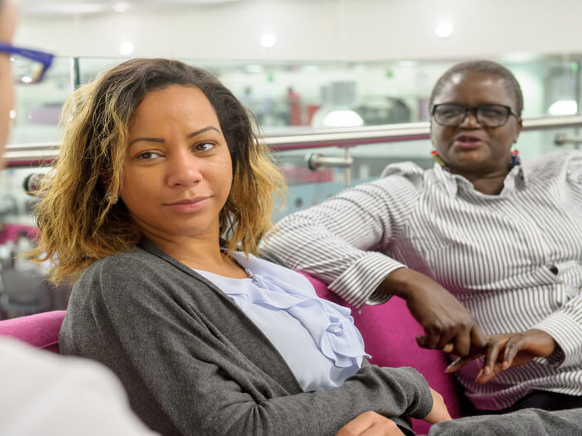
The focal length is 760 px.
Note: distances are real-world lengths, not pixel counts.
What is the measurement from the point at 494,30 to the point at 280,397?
32.2 feet

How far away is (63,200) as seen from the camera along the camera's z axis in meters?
1.37

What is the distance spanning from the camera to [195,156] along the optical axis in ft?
4.60

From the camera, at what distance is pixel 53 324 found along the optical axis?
4.50ft

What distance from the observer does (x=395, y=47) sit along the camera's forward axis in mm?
10835

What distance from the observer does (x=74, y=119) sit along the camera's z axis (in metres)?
1.42

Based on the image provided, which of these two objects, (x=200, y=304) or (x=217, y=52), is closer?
(x=200, y=304)

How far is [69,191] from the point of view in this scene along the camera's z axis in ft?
4.50

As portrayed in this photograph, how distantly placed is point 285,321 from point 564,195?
1150mm

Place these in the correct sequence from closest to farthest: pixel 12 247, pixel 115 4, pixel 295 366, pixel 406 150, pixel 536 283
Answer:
pixel 295 366
pixel 536 283
pixel 406 150
pixel 12 247
pixel 115 4

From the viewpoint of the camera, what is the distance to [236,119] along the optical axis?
162 centimetres

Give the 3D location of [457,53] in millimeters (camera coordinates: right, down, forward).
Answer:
(2232, -2207, 10320)

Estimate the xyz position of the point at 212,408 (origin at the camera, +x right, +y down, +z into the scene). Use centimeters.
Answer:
(-12, 28, 112)

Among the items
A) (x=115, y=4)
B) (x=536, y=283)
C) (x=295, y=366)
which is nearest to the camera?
(x=295, y=366)

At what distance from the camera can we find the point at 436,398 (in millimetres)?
1582

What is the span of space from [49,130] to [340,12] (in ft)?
21.7

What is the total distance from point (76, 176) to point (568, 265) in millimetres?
1332

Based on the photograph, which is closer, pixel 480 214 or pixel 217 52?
pixel 480 214

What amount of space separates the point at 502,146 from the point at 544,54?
7714 millimetres

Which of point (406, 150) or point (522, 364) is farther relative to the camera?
point (406, 150)

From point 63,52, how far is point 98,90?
28.3 feet

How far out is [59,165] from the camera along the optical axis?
55.7 inches

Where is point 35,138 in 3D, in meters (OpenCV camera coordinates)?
(-1.90, -0.59, 5.62)
